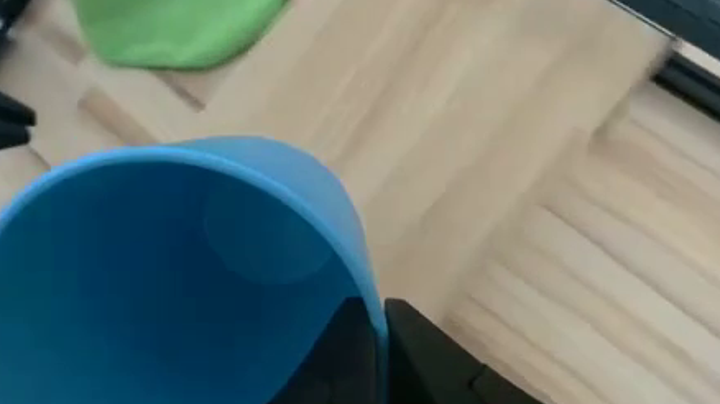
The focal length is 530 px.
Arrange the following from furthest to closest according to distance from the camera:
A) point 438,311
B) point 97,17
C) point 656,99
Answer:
point 97,17, point 656,99, point 438,311

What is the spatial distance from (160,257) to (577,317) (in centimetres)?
35.3

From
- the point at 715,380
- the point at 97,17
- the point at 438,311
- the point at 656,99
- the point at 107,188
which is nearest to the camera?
the point at 107,188

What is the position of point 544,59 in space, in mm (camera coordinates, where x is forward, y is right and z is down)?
(312, 104, -80)

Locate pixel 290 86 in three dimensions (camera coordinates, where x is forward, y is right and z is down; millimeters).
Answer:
(337, -44, -72)

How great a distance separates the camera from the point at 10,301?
9.9cm

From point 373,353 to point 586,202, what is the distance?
395mm

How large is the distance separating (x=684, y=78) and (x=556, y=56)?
7.19 inches

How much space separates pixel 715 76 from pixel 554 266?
187 mm

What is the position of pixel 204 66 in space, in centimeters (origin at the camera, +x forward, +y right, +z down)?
(50.8, -14.8, -12.8)

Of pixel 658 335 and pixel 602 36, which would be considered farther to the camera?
pixel 658 335

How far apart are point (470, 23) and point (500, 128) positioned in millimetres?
67

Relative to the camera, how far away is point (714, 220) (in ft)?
1.355

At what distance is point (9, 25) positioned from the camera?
560 mm

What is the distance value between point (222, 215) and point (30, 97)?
48.4cm

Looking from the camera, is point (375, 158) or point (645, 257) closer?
point (375, 158)

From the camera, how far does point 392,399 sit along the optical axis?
88 mm

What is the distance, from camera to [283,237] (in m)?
0.182

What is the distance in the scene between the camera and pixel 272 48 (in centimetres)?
34.4

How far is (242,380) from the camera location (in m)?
0.143

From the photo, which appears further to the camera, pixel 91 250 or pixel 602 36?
pixel 602 36

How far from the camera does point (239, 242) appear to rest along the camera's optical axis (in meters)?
0.183

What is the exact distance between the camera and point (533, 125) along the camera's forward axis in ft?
1.002
